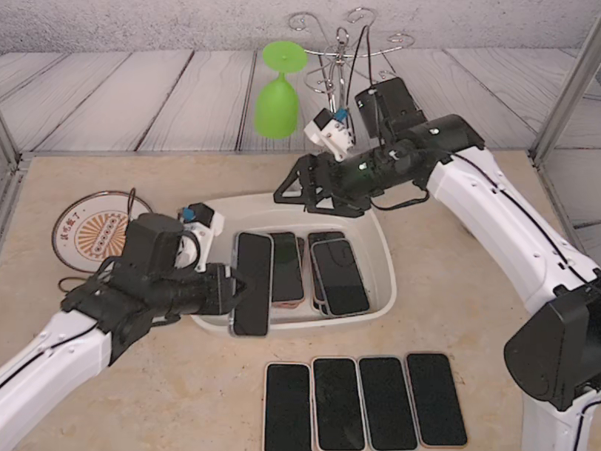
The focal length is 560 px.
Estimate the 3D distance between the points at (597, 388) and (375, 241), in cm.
47.4
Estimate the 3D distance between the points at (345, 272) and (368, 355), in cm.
14.4
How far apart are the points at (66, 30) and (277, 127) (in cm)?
43.7
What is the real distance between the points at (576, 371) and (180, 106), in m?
0.872
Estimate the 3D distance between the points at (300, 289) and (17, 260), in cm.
53.9
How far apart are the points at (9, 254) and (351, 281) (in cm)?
65.0
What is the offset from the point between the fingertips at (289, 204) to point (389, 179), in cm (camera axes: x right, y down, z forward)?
11.8, -3.4, -11.1
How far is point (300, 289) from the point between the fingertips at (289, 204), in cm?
22.4
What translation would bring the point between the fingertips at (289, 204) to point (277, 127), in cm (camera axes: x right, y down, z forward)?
-0.7, -13.6, 18.3
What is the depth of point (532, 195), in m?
1.164
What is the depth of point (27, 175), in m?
1.221
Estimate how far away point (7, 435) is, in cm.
46.5
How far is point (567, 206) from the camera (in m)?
1.200
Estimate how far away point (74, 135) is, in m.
1.237
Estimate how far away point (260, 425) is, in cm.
85.1
